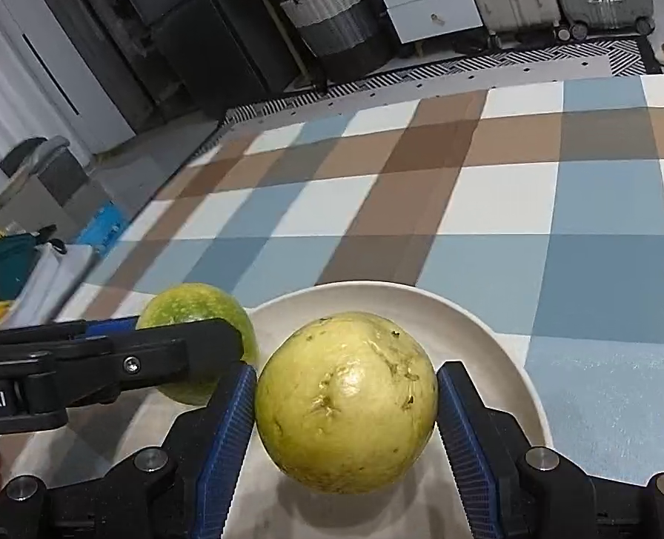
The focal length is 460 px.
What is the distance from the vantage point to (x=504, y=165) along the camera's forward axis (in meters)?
0.270

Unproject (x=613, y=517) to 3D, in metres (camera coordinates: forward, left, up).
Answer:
(0.061, -0.050, -0.044)

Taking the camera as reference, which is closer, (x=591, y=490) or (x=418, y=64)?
(x=591, y=490)

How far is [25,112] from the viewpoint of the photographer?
307.2 centimetres

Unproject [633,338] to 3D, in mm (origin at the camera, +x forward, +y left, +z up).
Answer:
(155, -123, -29)

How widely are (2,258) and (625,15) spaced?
7.127 feet

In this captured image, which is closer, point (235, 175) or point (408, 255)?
point (408, 255)

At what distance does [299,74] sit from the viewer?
2.555m

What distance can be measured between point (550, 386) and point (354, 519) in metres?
0.093

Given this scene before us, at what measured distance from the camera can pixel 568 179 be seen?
9.25 inches

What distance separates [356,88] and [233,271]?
6.349 ft

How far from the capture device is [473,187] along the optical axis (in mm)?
269

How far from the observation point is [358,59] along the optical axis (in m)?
2.088

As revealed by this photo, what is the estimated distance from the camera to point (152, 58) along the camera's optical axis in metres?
2.887

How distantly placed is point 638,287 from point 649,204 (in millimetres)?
57

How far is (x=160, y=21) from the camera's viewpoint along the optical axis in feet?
7.759

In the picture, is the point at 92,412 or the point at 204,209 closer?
the point at 92,412

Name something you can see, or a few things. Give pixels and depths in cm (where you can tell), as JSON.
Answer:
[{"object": "citrus fruit", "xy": [196, 311]}, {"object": "pale yellow-green guava", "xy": [344, 401], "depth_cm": 10.1}, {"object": "plate", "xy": [501, 363], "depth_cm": 16.3}]
